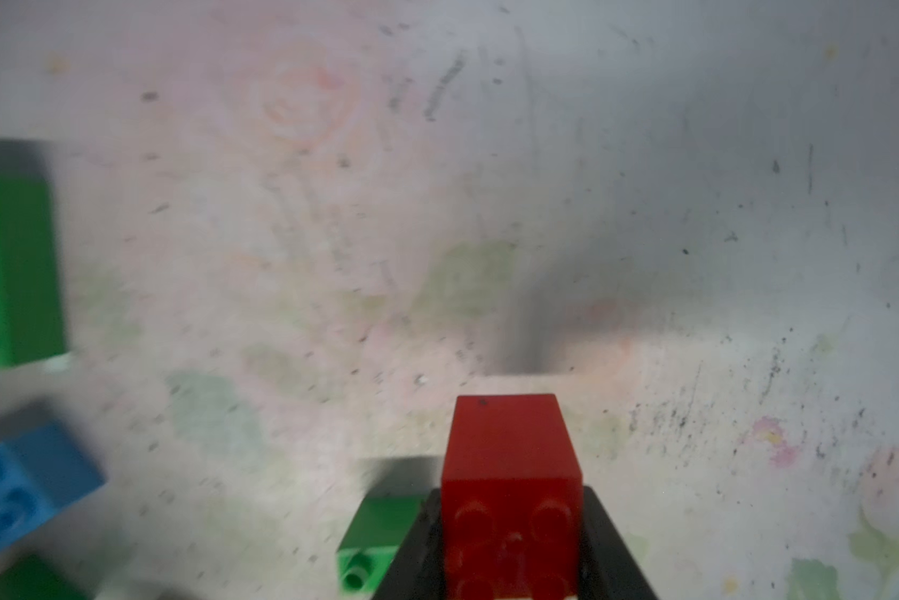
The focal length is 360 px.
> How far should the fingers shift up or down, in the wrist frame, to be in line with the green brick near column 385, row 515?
down 0.055m
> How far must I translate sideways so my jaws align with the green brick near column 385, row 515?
left 0.050m
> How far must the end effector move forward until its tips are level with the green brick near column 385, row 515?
0.033m
